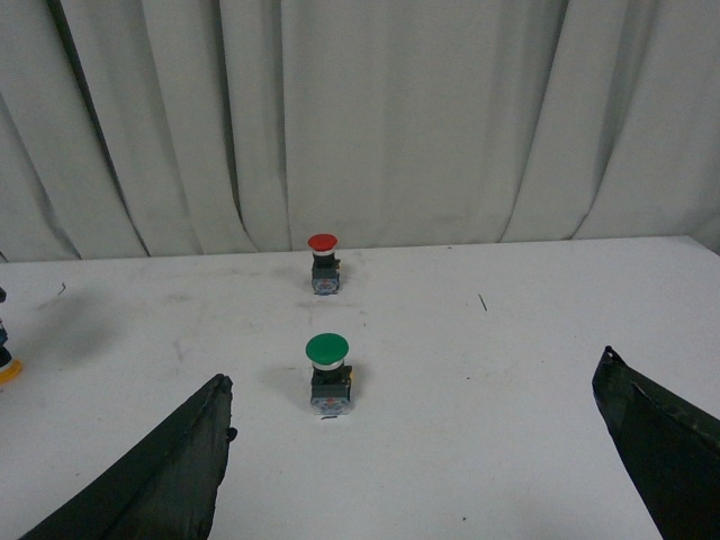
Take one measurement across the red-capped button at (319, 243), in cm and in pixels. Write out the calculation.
Real size ≈ 3.6 cm
Endpoints: (308, 243), (336, 243)
Size in pixels = 336 - 308 = 28 px
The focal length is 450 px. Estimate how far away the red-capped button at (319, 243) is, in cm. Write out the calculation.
Depth = focal length · real size / size in pixels = 450 · 3.6 / 28 = 57.9 cm
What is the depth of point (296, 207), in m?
0.653
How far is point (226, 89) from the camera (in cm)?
56.5
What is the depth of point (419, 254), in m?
0.690
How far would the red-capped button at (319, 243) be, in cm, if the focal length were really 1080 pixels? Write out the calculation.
Depth = focal length · real size / size in pixels = 1080 · 3.6 / 28 = 138.9 cm
